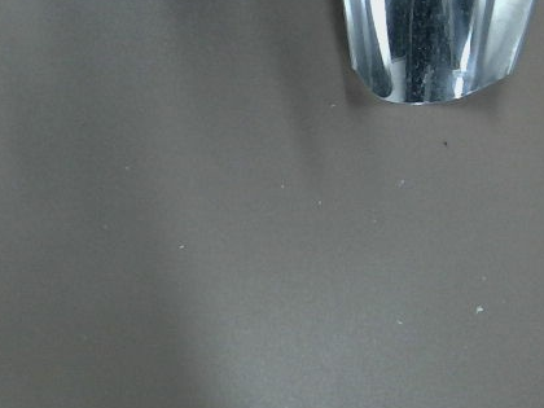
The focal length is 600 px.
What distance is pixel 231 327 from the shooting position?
28.4cm

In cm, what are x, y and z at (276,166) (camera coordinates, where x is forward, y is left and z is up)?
(27.8, -0.2, 1.8)

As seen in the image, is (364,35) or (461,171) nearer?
(364,35)

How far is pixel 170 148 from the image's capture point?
0.274 metres

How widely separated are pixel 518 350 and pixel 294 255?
0.116 meters

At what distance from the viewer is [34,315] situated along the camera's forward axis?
0.909ft

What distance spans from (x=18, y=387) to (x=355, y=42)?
0.221 metres

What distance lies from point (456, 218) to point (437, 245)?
16 mm

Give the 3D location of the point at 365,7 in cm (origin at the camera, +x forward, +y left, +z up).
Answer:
(25.7, -4.1, 8.5)

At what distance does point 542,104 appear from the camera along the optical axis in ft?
0.933

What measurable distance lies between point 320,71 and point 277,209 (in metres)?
0.067

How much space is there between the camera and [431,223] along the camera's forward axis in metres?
0.286

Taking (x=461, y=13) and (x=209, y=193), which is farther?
(x=209, y=193)

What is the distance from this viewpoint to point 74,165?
0.272 metres

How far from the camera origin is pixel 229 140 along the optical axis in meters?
0.276

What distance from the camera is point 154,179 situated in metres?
0.275

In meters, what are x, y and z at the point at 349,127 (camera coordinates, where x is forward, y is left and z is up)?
(0.279, -0.036, 0.036)

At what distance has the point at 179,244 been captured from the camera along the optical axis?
27.9 centimetres

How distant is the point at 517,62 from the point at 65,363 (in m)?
0.253

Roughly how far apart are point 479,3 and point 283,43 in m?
0.085

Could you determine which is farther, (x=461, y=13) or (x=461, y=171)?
(x=461, y=171)
